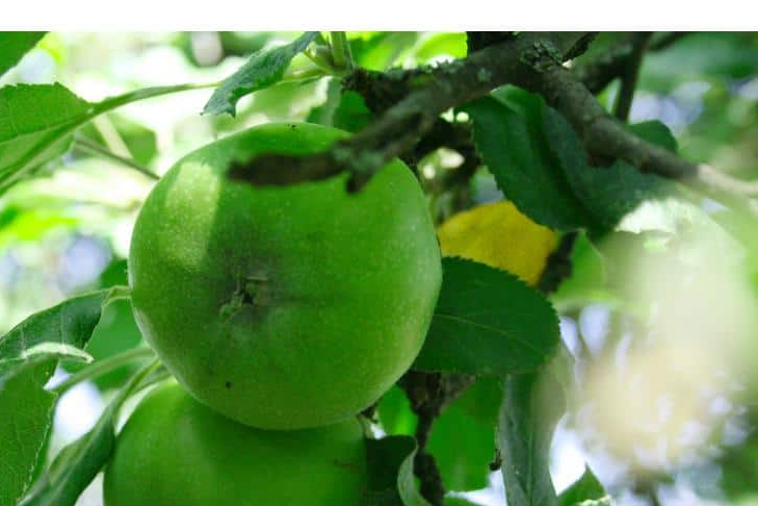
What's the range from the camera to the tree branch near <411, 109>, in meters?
approximately 0.314 meters

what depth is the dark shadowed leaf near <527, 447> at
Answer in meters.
approximately 0.475 meters

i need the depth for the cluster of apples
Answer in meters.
approximately 0.419 meters

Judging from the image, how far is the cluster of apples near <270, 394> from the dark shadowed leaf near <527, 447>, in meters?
approximately 0.088 meters

